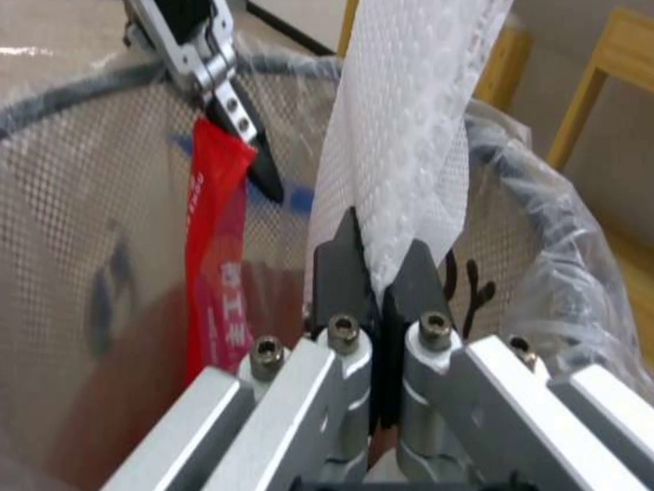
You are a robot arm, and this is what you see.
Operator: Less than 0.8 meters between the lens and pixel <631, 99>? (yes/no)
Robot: No.
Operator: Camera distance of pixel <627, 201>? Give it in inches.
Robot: 46.7 inches.
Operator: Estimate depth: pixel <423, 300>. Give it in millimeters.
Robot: 102 millimeters.
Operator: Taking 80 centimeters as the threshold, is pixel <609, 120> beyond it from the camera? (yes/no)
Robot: Yes.
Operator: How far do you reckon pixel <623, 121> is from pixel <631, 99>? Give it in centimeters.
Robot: 5.1 centimeters.
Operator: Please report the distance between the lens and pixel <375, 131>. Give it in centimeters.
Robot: 11.9 centimeters.
